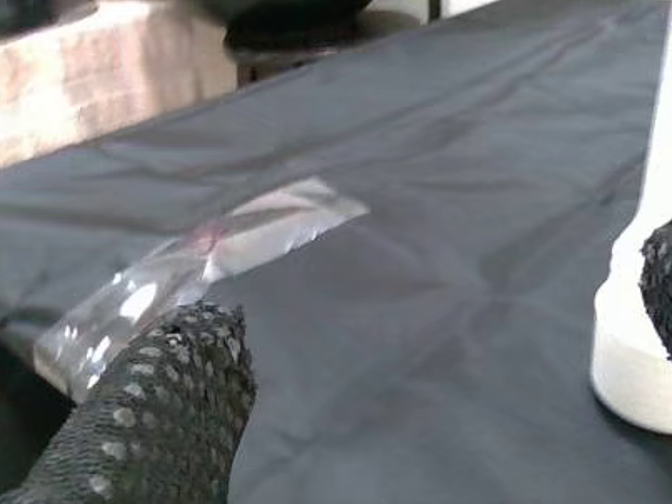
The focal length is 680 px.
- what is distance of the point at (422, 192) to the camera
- Around 41.5 cm.
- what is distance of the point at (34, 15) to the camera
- Around 87.1 cm.
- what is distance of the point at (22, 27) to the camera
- Around 85.9 cm.
